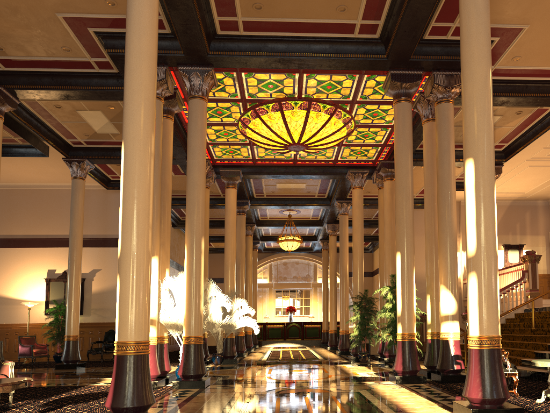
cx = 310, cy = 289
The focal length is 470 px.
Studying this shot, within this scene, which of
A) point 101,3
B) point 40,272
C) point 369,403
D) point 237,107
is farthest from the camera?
point 40,272

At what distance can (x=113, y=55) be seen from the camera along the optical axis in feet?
27.2

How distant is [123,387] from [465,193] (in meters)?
4.37

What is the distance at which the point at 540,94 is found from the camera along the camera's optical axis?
10.0 m

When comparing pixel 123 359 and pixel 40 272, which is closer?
pixel 123 359

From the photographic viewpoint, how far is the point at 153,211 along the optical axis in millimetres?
8538

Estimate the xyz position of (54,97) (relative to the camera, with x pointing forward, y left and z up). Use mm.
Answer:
(9716, 5409, 4005)

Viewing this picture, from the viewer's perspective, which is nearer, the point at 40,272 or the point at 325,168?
the point at 325,168

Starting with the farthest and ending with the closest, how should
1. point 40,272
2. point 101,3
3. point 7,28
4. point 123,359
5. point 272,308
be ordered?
point 272,308 > point 40,272 > point 7,28 > point 101,3 > point 123,359

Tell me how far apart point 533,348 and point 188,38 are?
927 centimetres

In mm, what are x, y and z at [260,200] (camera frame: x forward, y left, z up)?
(18553, 2076, 3530)

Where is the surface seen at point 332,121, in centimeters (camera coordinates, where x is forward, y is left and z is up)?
(1107, -44, 398)

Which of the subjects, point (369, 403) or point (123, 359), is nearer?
point (123, 359)

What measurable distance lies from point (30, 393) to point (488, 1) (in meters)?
8.81

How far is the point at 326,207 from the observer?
749 inches

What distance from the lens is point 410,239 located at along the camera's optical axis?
8.75 meters

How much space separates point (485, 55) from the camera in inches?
215

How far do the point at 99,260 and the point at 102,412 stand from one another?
12.1 metres

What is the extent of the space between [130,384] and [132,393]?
0.10 meters

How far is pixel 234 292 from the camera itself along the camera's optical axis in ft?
45.2

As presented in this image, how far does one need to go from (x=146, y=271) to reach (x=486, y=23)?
485cm

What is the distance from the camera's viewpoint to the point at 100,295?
54.3ft

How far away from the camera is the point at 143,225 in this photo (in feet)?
16.8
